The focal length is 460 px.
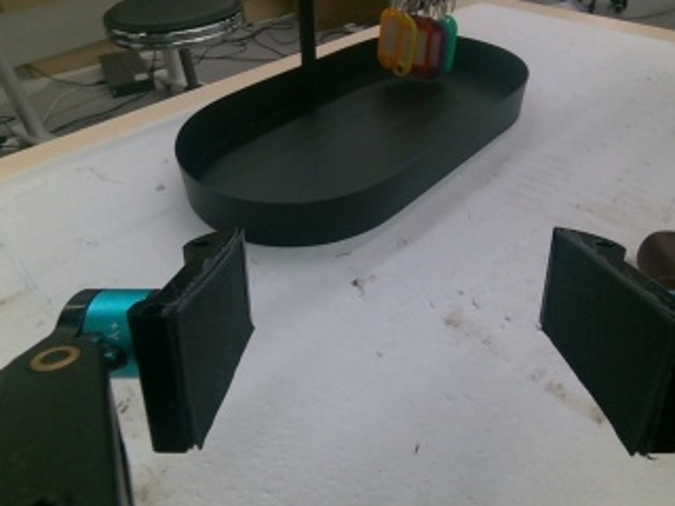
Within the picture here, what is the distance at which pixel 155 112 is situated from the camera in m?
0.39

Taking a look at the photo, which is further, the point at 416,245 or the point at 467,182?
the point at 467,182

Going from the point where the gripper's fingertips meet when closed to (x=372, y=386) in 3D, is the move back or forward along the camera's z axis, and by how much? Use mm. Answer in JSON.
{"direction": "forward", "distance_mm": 77}

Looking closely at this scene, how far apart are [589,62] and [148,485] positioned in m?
0.50

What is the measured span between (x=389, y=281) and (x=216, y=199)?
103 mm

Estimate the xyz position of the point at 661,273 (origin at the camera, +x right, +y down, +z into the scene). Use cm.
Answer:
(14.8, 0.9, 20.1)

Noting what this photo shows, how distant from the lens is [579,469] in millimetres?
161

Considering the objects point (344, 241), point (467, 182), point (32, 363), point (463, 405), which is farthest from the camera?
point (467, 182)

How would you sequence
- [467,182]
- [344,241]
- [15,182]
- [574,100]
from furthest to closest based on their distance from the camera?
[574,100] → [15,182] → [467,182] → [344,241]

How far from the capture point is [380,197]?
0.25 m

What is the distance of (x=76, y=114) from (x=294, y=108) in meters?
1.78

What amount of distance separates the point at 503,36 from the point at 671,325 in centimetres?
51.6

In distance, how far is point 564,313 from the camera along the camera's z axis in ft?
0.33

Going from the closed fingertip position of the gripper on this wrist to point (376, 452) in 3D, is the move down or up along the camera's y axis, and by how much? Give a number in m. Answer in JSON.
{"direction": "down", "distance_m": 0.067}

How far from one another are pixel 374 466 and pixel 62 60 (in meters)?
2.38

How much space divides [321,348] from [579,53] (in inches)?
17.11

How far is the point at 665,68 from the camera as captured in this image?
0.42 metres

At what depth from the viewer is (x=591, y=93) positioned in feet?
1.27

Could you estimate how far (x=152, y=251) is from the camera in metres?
0.26

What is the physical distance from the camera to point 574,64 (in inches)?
17.12

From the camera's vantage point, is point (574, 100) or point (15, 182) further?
point (574, 100)

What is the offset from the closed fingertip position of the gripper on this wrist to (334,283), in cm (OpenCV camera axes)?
(-1.6, 0.8, 12.1)

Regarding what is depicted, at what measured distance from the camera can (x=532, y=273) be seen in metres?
0.23

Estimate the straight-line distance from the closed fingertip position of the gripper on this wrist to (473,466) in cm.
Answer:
9.4

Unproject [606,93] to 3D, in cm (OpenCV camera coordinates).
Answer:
(23.4, -13.9, 38.6)

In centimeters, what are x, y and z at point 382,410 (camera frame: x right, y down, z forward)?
(1.8, 6.3, 18.2)

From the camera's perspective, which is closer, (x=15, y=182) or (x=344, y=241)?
(x=344, y=241)
